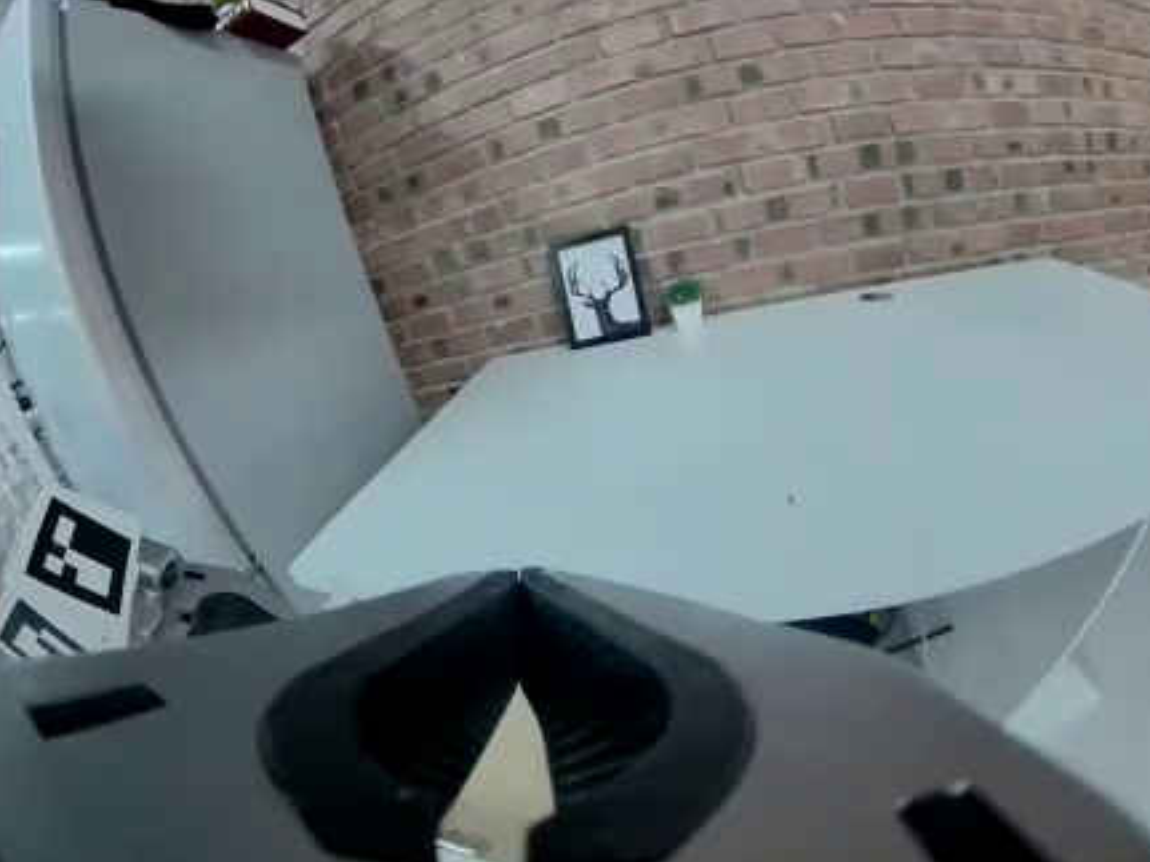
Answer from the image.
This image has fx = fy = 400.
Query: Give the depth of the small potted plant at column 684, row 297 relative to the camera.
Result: I'd say 651 mm.
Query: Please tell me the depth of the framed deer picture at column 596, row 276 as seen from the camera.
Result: Its depth is about 717 mm.
